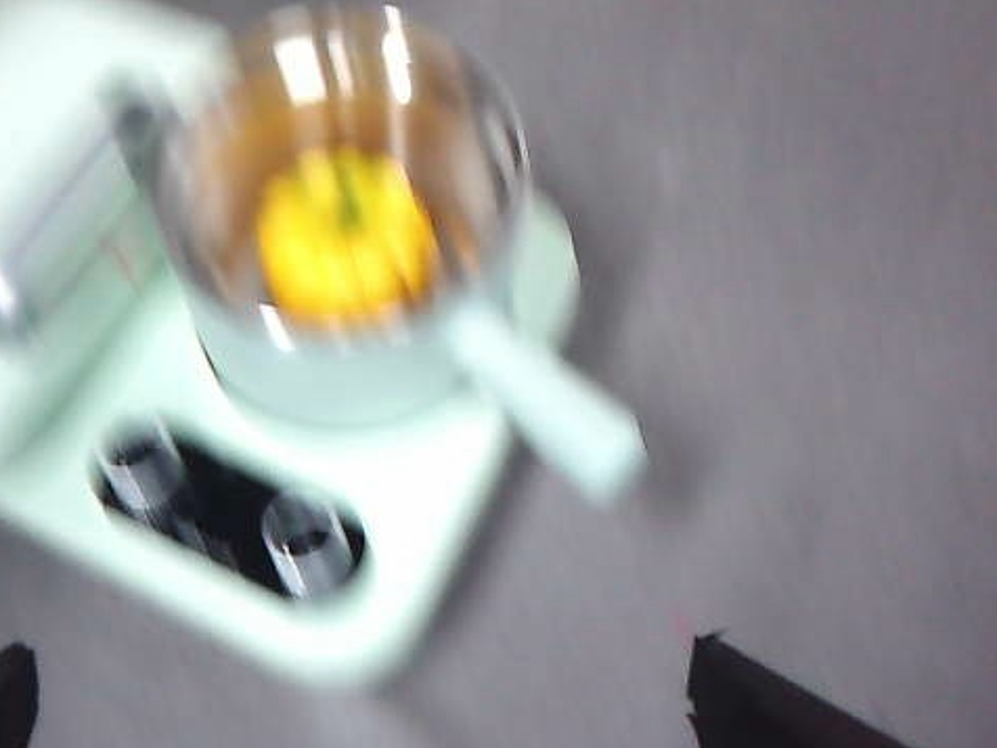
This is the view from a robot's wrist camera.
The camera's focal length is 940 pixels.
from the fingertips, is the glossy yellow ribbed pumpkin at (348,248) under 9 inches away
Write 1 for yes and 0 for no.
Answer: 0
